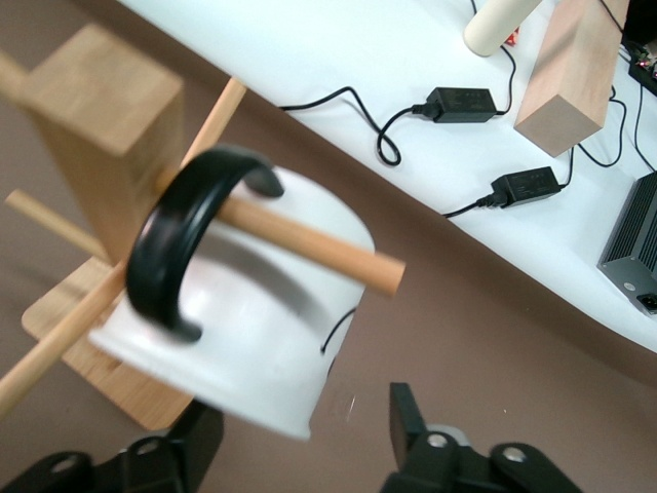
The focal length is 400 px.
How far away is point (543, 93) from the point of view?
636 mm

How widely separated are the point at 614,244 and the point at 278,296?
0.702 meters

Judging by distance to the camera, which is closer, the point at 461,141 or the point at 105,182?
the point at 105,182

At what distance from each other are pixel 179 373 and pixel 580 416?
0.584 metres

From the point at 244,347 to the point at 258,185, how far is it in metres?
0.053

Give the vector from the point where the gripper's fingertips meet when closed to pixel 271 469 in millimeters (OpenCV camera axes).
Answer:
(-48, 148, 215)

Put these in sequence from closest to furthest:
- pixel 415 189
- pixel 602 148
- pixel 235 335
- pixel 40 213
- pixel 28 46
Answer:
pixel 235 335
pixel 40 213
pixel 28 46
pixel 415 189
pixel 602 148

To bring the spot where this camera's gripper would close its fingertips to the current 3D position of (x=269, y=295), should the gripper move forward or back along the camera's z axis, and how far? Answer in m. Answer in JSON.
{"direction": "back", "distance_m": 0.030}

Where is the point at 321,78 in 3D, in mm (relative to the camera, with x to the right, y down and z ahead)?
(-14, -242, 556)

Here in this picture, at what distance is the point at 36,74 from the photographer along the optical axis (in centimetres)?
8.7

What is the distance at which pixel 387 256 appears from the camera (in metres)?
0.497

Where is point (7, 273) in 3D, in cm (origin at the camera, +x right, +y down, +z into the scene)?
(-29.0, 2.0, 35.2)

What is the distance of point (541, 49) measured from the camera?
75.2cm

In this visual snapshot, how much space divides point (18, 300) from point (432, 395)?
0.429 metres

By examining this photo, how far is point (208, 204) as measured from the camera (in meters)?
0.101

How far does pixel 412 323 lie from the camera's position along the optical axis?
48.1cm

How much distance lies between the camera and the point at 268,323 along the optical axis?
0.132m

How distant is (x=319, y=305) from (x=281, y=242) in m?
0.046

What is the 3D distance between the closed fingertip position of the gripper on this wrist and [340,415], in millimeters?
277

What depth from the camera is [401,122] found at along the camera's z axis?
1.913 feet

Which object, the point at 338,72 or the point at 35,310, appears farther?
the point at 338,72

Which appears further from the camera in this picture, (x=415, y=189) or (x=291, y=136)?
(x=415, y=189)

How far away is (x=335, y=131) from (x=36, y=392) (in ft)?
1.415

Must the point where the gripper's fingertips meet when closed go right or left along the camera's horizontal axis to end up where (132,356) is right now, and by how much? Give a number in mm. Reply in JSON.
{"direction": "left", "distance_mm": 51}

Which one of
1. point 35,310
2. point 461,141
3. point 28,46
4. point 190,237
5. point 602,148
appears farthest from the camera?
point 602,148

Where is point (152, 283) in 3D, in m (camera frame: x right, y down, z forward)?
(-0.044, 0.008, 0.097)

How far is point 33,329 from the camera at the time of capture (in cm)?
33.9
